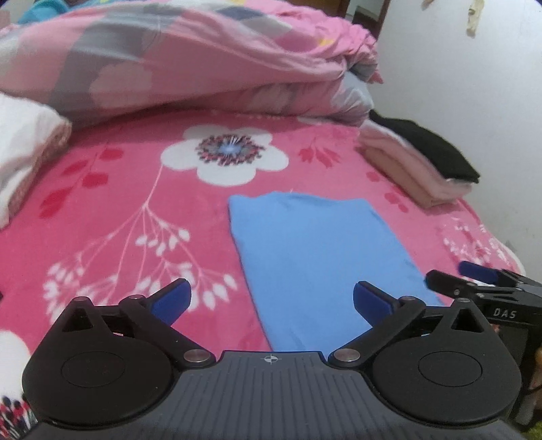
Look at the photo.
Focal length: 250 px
From where the picture was taken, the pink flowered blanket at pixel x=112, y=210 is about 28.4 cm away.
A string stretched from the blue garment at pixel x=318, y=246 to the pink flowered blanket at pixel x=112, y=210 would measure 26.9 cm.
From where the picture was taken, the blue garment at pixel x=318, y=246 is about 30.2 cm away.
The point at x=396, y=340 sits 7.1 cm from the camera.
In this photo, of the point at x=200, y=119 and the point at x=205, y=147, the more distant one is the point at x=200, y=119.
